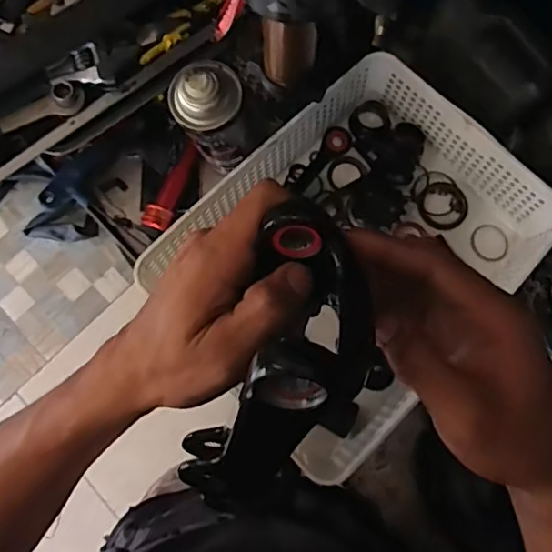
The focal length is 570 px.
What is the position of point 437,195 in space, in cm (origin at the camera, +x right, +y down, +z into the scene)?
(17.0, -8.9, 58.9)

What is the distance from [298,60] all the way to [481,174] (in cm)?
30.4

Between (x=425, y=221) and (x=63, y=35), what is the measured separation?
405 mm

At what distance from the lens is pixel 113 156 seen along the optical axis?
61.2cm

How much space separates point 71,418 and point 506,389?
8.67 inches

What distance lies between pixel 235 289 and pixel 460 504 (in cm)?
38.8

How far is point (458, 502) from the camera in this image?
55.5 centimetres

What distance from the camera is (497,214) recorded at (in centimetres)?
58.2

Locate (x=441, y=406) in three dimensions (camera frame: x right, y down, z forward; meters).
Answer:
(0.075, 0.056, 0.270)

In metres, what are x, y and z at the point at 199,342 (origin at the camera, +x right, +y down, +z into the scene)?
(-0.035, 0.028, 0.274)

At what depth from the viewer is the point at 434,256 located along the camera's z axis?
27.8 cm

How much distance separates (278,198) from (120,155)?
0.39 m

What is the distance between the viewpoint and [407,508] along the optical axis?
0.57 meters

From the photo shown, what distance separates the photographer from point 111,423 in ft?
1.04

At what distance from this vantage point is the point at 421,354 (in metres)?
0.27

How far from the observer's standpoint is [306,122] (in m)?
0.55

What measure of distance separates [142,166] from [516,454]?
1.558 ft

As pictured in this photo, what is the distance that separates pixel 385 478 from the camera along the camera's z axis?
0.58 m
